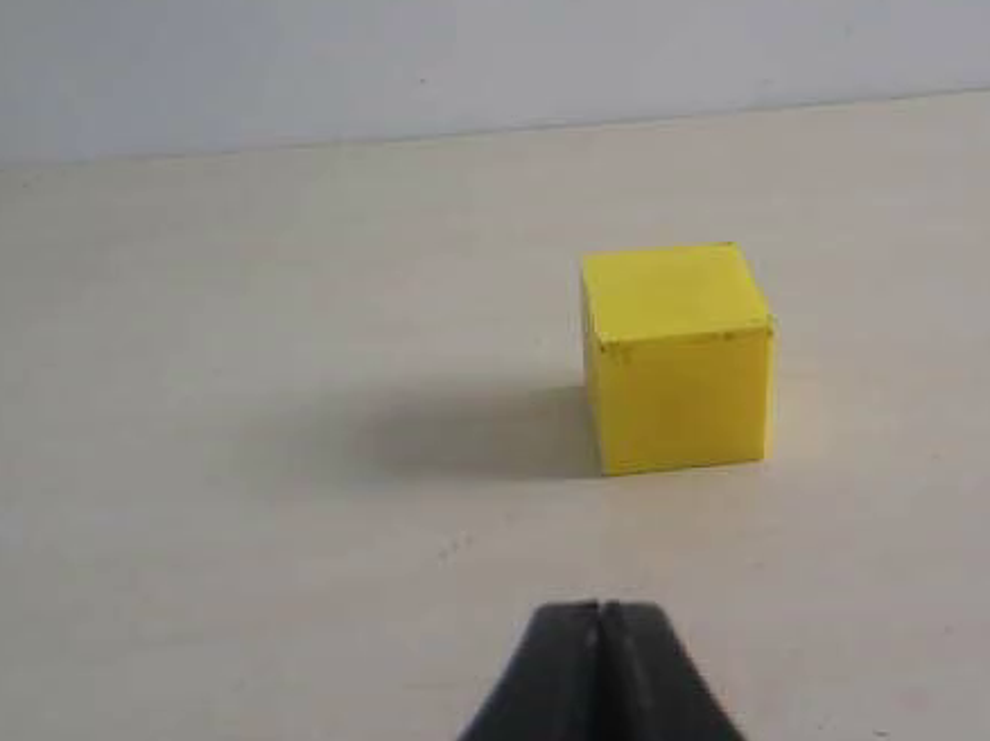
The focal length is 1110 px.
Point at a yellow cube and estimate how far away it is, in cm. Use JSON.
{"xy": [679, 321], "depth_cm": 37.6}
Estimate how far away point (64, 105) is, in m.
0.632
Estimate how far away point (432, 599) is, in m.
0.360
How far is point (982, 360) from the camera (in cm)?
45.0
